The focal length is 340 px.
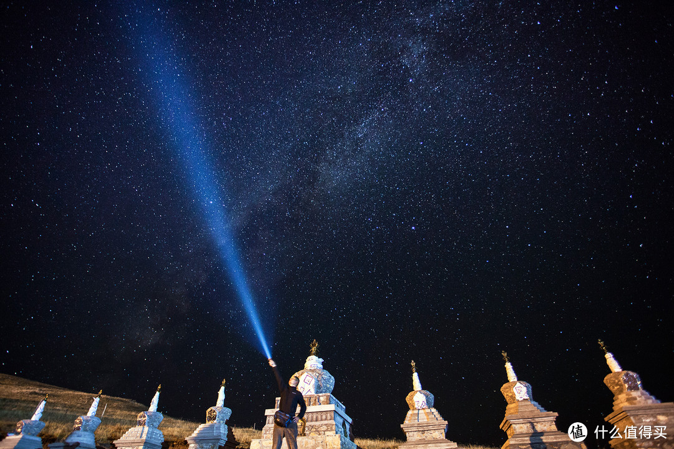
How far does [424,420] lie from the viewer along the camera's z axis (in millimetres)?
14977

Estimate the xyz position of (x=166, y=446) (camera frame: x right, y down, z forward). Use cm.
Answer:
(-939, 1224, 1870)

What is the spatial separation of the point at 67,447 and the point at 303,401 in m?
10.6

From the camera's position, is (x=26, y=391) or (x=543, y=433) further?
(x=26, y=391)

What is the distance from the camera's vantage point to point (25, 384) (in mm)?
20234

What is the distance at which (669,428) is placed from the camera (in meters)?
12.0

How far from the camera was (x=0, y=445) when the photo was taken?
35.9 ft

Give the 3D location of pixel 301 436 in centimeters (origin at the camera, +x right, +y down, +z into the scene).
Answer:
(-118, 708, 1132)

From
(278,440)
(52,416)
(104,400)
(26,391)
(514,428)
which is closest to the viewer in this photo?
(278,440)

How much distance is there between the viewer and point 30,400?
17.7m

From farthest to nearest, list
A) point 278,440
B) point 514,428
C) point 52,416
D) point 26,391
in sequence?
point 52,416
point 26,391
point 514,428
point 278,440

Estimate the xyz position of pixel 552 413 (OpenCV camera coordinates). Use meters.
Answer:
(9.28, 8.12, 14.58)

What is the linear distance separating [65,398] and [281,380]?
31760mm

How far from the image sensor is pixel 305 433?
11688mm

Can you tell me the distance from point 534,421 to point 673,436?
4.39 metres

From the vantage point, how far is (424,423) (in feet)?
48.4

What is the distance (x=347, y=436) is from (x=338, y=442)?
2.63 meters

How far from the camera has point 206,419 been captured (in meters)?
15.5

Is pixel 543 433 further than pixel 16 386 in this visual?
No

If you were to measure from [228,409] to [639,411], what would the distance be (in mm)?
16833

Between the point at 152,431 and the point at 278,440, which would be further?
the point at 152,431

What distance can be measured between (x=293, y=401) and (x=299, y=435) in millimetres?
4616

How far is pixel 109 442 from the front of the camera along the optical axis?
1998 cm
